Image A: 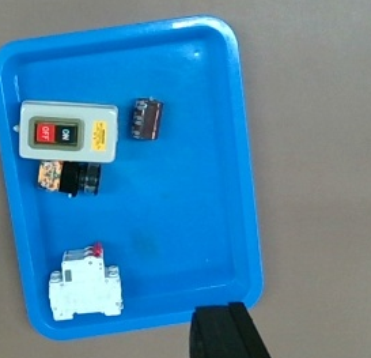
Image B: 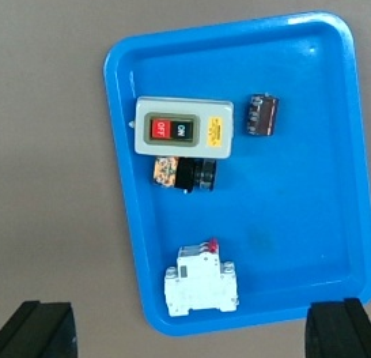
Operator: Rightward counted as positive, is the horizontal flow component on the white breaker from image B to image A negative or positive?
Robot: negative
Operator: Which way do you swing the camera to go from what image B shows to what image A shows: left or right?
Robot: right
